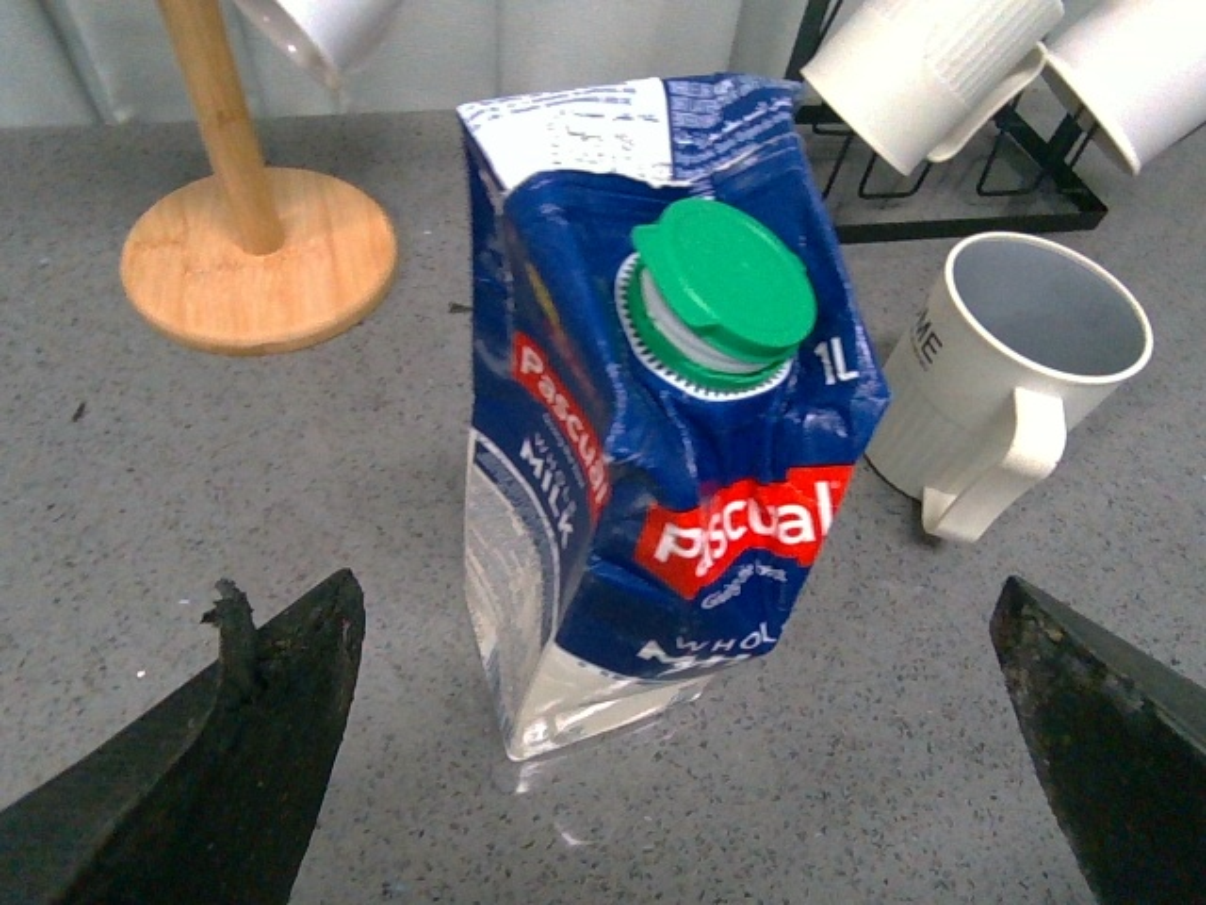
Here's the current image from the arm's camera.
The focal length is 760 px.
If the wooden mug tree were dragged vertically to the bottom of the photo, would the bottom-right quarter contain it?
no
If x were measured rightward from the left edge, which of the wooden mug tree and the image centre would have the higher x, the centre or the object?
the centre
